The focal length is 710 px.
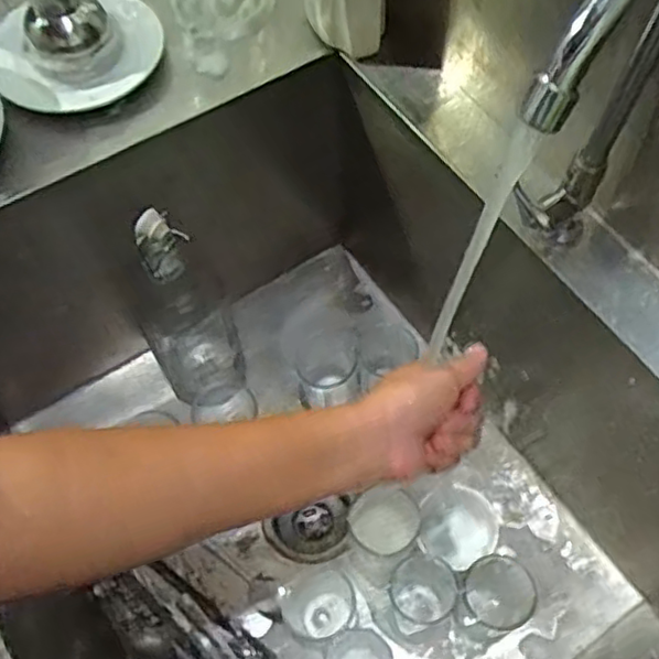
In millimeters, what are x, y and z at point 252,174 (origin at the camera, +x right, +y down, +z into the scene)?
(-86, -176, 830)

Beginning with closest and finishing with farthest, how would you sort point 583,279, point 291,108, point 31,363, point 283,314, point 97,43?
1. point 583,279
2. point 97,43
3. point 291,108
4. point 31,363
5. point 283,314

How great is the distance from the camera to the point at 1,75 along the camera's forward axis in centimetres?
67.2

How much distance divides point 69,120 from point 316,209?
1.078 ft

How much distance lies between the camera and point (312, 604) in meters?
0.722

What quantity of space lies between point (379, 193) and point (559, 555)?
0.478m

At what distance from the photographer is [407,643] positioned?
70.4 cm

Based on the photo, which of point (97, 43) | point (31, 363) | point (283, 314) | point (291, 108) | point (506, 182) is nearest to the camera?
point (506, 182)

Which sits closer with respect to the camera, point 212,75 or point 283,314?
point 212,75

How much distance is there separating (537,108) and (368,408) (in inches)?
7.51

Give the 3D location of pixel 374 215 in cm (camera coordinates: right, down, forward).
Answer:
(5.8, -14.6, 92.2)

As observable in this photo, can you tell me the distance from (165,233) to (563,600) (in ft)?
1.768

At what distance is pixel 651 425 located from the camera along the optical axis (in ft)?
2.366

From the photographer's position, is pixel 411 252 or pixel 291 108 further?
pixel 411 252

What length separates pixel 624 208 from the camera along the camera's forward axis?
1.861 feet

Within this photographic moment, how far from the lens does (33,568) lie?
35.1 cm

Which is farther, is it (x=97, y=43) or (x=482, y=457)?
(x=482, y=457)

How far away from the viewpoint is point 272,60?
2.277 ft

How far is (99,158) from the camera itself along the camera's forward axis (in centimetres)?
64.3

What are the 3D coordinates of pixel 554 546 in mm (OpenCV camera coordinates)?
(249, 239, 761)

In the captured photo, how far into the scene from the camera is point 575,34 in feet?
1.002

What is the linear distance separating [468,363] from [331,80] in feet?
1.221

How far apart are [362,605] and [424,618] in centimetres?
6.5
